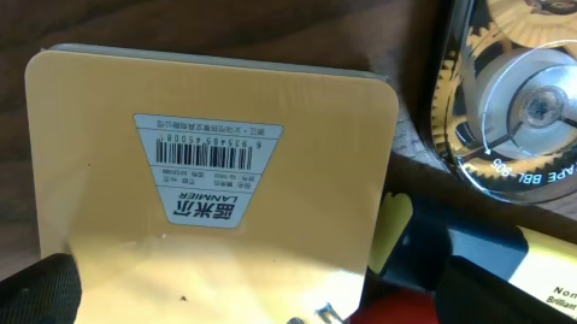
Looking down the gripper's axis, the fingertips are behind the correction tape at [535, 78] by 14 millimetres.
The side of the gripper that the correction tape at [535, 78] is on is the right.
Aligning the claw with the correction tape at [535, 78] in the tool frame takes 64 millimetres right and 46 millimetres up.
